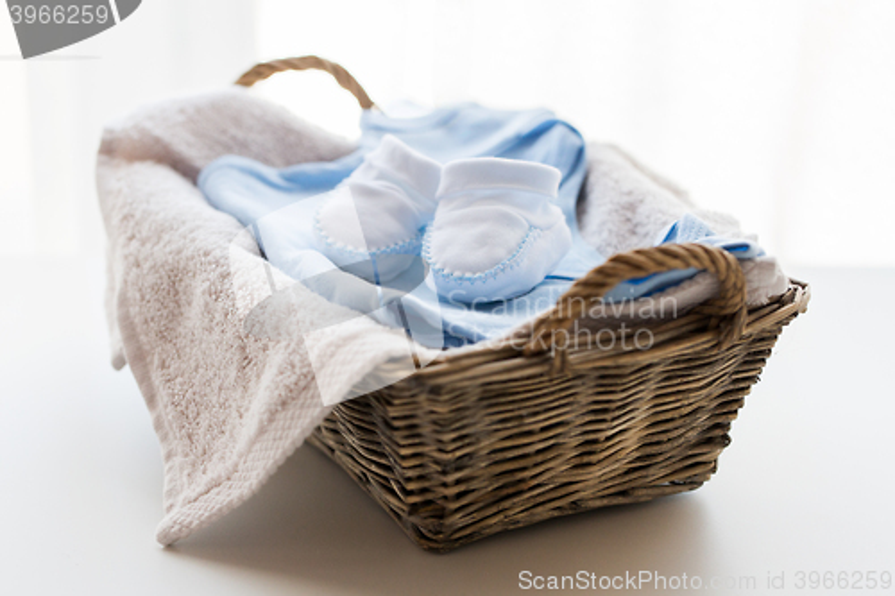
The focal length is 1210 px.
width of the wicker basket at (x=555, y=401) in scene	26.1 centimetres
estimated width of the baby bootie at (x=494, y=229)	8.2 centimetres
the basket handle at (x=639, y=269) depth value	58.2 centimetres
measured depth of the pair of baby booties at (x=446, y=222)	71.9 centimetres
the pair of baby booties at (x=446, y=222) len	15.1 centimetres
